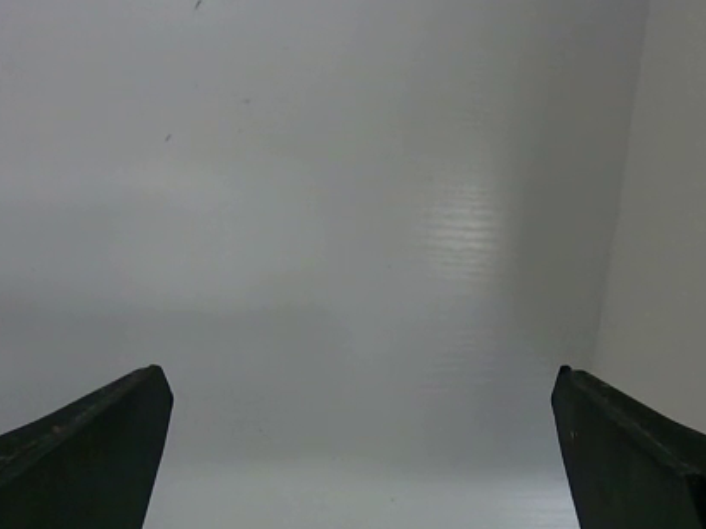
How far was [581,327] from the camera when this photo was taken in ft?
1.10

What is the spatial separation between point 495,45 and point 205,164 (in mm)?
152

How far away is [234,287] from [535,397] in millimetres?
161

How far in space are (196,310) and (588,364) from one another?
0.20 m

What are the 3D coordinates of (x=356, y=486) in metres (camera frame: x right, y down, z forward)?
(0.002, 0.113, 0.337)

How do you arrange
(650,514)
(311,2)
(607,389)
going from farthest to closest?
(311,2) → (607,389) → (650,514)

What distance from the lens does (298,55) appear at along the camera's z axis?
0.33 m

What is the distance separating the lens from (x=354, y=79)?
1.080ft

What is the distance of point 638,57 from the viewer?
1.083 ft

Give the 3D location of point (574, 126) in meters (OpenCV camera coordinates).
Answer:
(0.110, -0.068, 0.332)

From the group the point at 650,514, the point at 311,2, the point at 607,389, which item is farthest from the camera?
the point at 311,2

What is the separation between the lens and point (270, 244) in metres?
0.33

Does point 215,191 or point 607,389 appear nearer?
point 607,389

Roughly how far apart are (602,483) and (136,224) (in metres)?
0.27

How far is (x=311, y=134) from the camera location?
33.0 cm

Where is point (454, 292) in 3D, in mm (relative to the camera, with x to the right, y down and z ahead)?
(51, 14, 334)

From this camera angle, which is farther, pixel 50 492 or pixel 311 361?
pixel 311 361

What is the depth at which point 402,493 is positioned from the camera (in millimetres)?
337

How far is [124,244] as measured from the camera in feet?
1.09

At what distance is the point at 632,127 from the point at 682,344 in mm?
110

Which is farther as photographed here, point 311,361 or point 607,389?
point 311,361

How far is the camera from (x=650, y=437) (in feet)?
0.32

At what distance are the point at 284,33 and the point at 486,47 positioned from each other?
98 millimetres
